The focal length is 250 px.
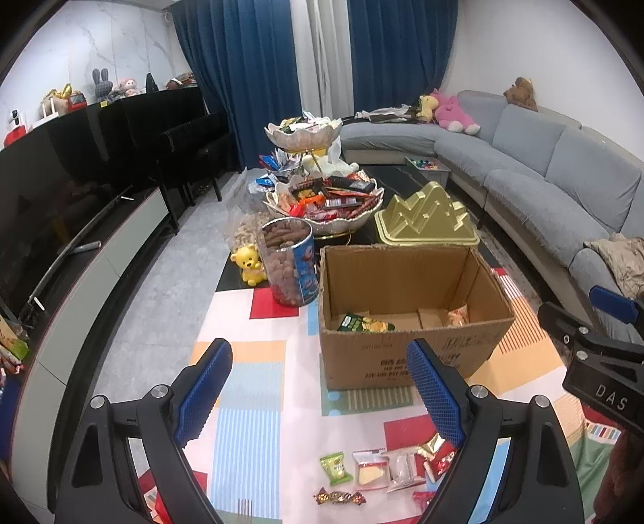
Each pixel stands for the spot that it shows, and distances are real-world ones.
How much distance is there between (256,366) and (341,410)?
0.154 metres

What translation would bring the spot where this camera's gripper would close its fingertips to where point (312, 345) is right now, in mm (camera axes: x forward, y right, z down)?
(266, -11, 82)

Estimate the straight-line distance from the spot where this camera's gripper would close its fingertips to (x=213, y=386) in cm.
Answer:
6.2

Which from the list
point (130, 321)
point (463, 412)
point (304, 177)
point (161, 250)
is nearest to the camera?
point (463, 412)

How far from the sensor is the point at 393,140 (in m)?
1.610

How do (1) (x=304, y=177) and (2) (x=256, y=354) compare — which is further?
(1) (x=304, y=177)

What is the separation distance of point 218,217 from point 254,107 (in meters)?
1.280

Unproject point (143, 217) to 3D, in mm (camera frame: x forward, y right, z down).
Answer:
(1168, -1035, -337)

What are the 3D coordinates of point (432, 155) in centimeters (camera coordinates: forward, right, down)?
(163.2, 89.0, -92.8)

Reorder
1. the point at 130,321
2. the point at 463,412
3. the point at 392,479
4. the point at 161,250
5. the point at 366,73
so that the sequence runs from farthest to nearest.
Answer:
the point at 366,73, the point at 161,250, the point at 130,321, the point at 392,479, the point at 463,412

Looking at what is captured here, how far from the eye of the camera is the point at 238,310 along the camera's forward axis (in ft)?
1.531

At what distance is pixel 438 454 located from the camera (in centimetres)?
23.7

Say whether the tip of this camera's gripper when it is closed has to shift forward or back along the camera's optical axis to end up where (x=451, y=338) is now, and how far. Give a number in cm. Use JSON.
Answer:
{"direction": "forward", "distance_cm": 10.0}

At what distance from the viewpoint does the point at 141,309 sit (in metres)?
1.045

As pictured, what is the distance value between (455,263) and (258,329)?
0.351 m

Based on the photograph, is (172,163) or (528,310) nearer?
(528,310)

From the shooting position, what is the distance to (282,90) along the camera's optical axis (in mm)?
1898

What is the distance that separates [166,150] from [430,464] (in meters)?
1.789

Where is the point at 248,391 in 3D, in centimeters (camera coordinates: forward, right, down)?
(34.0, -10.8, 18.1)

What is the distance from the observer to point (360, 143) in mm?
1657

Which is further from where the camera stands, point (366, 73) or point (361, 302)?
point (366, 73)

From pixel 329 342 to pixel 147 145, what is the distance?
5.558 ft

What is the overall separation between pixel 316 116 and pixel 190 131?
4.191 feet

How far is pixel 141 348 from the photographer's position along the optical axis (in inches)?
34.26

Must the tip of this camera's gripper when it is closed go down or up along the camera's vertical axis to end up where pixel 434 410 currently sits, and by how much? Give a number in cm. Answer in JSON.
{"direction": "down", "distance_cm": 1.8}

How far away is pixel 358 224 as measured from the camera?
0.505 m

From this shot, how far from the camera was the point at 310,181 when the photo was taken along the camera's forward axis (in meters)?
0.621
